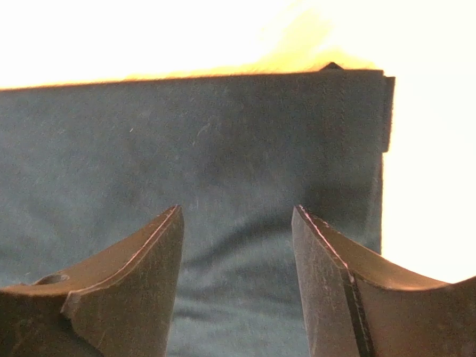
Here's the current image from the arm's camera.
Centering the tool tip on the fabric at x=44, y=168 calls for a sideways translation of 118mm to the left.
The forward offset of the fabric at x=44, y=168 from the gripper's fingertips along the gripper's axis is 54mm.
